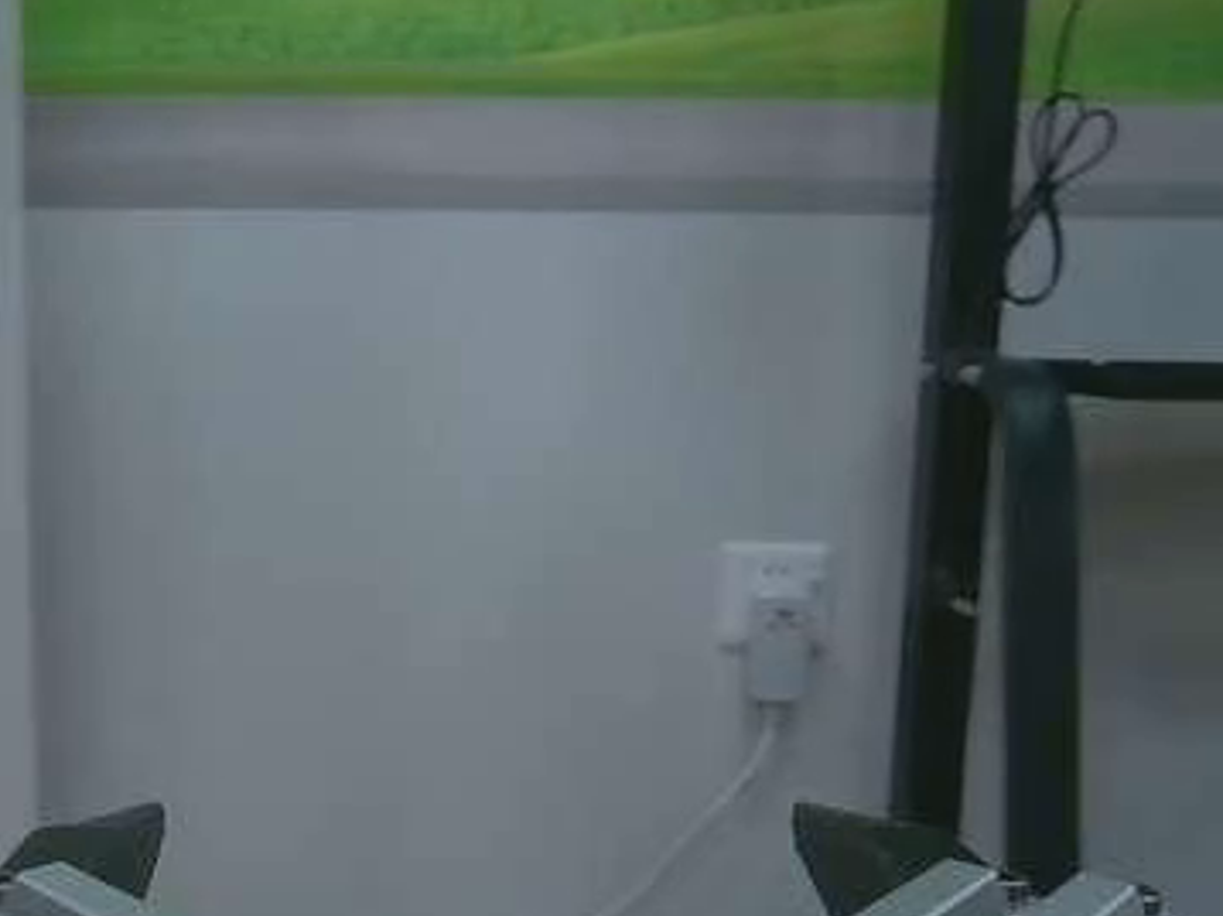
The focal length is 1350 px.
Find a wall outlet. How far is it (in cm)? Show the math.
Location: (790, 572)
Opposite edges: (719, 594), (825, 594)
Size in pixels = 825 - 719 = 106 px
Real size ≈ 8.2 cm
Depth = focal length · real size / size in pixels = 1350 · 8.2 / 106 = 104.4 cm
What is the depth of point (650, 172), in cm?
102.9
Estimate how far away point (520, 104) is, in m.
1.024
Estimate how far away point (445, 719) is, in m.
1.100
